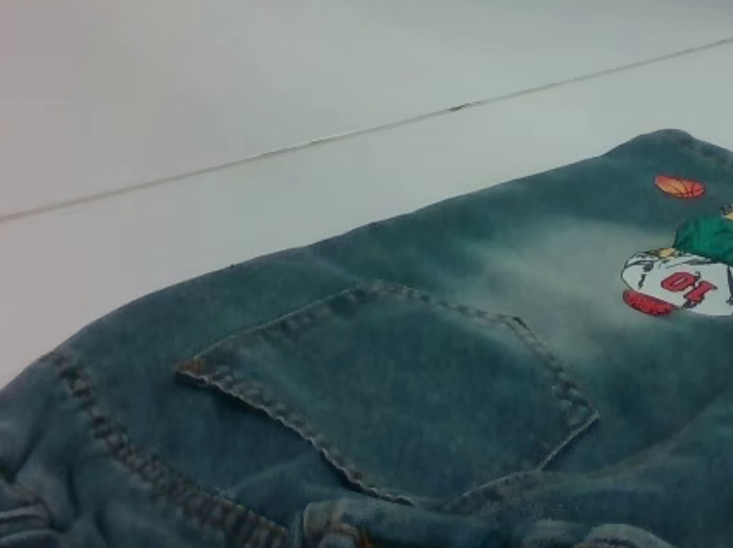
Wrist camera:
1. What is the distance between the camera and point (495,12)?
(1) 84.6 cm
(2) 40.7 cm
(1)
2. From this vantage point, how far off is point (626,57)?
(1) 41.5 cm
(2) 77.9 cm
(2)
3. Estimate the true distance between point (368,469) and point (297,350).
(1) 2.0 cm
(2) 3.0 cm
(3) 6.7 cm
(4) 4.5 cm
(3)
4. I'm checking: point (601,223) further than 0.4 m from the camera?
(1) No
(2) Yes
(2)
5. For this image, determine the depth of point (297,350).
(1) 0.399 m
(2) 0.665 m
(1)
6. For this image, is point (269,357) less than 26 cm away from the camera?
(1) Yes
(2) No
(2)
